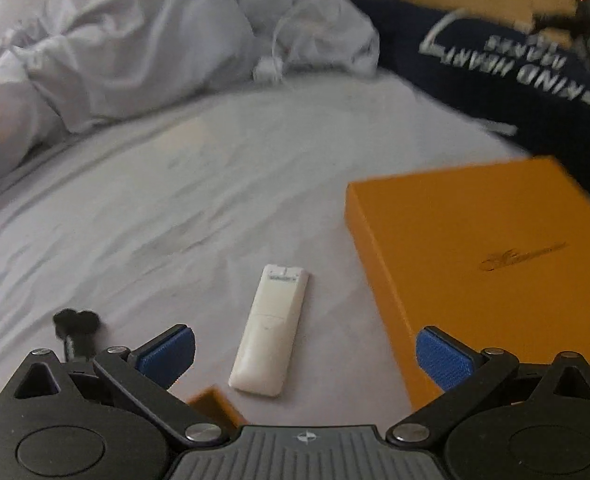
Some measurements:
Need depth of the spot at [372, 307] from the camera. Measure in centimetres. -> 27.7 centimetres
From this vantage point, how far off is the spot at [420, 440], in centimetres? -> 5.4 centimetres
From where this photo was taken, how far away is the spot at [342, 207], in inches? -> 14.0 inches
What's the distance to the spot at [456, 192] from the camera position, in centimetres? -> 29.2 centimetres
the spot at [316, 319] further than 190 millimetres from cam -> yes
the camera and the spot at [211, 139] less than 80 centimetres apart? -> yes
